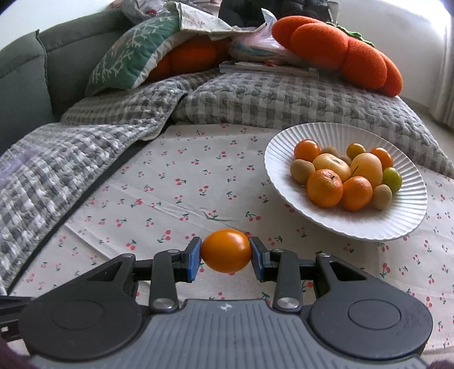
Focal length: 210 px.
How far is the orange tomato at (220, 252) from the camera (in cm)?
12.7
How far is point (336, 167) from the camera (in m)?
0.21
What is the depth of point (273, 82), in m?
0.37
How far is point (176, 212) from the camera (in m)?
0.25
